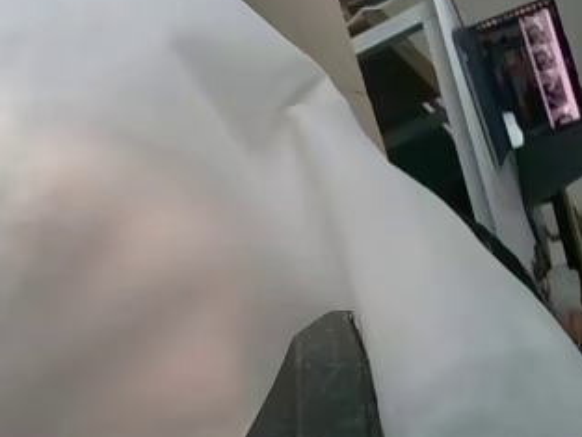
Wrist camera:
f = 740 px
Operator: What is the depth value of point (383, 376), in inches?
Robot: 2.8 in or so.
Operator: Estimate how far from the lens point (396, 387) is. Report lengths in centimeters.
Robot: Approximately 7.0 cm.
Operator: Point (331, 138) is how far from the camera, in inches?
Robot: I'd estimate 4.1 in.
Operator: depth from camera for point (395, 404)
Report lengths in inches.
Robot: Around 2.7 in.
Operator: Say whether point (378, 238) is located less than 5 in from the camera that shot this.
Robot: Yes.
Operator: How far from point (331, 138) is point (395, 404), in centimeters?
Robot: About 4.6 cm, straight-line.
